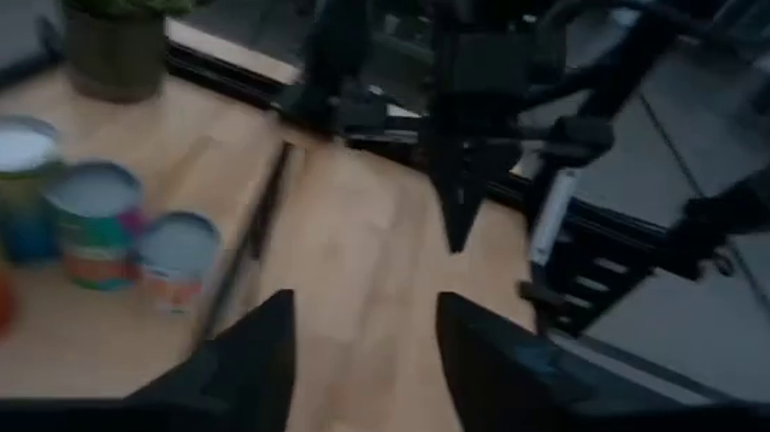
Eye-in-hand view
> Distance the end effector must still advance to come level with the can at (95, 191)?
Approx. 22.4 cm.
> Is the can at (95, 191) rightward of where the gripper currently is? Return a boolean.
false
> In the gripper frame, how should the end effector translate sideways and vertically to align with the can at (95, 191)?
18.1 cm left / 2.7 cm down.
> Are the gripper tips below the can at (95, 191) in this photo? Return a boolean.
True.
